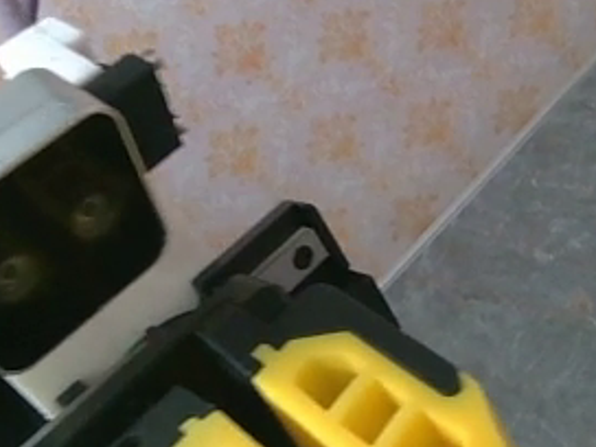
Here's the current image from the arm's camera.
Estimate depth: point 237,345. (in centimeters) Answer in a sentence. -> It's 17.5 cm away.
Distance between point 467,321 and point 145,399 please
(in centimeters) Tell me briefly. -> 51.6 cm or so.
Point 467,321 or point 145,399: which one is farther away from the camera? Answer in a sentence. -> Point 467,321 is the more distant one.
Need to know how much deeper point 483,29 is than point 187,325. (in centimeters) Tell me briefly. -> Something like 60.4 cm.
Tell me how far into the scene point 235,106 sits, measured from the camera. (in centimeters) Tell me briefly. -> Approximately 74.5 cm.
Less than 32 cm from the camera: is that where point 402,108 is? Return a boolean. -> False
